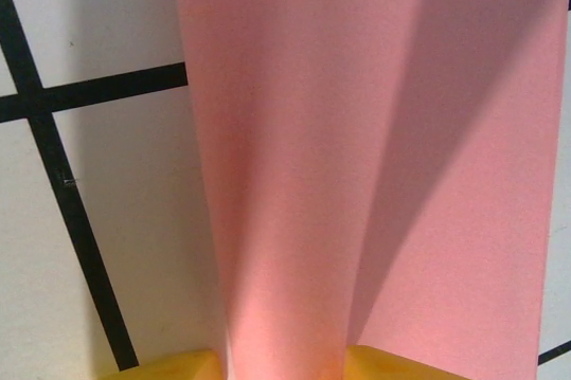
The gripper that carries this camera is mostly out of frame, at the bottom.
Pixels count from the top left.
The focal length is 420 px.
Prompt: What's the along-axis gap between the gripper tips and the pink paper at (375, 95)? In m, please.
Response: 0.018 meters

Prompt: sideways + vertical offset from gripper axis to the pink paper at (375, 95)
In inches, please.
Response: Right by 0.8 inches; up by 2.2 inches

